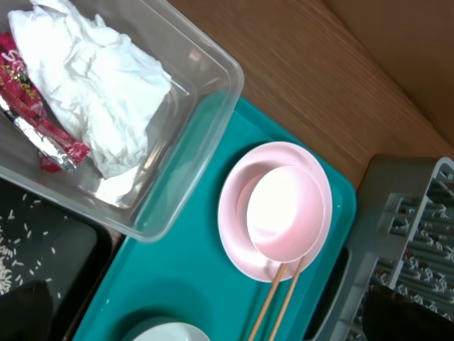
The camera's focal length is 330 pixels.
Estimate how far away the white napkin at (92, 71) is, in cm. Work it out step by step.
True size ≈ 10.1 cm
Endpoints: (51, 107), (129, 41)
Size in the image = √((129 - 51)² + (107 - 41)²) = 102 px
Depth = focal length × true size / size in the image = 330 × 10.1 / 102 = 32.7 cm
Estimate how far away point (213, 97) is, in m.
0.34
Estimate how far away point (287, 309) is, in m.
0.47
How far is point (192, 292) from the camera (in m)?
0.41
